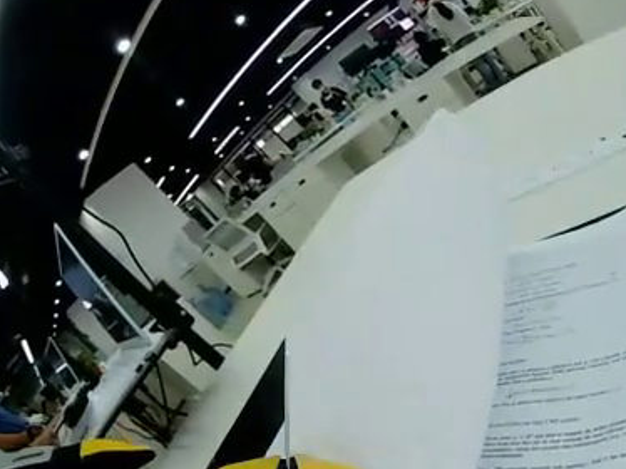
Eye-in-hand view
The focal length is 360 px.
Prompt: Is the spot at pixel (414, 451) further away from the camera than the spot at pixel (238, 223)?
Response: No

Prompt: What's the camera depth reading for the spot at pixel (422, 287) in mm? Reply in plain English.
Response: The spot at pixel (422, 287) sits 353 millimeters from the camera.

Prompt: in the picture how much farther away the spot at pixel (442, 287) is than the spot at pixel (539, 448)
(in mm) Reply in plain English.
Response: The depth of the spot at pixel (442, 287) minus the depth of the spot at pixel (539, 448) comes out to 191 millimeters.

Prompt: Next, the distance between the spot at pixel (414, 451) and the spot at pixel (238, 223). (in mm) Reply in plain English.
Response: The vector from the spot at pixel (414, 451) to the spot at pixel (238, 223) has a length of 3213 millimeters.

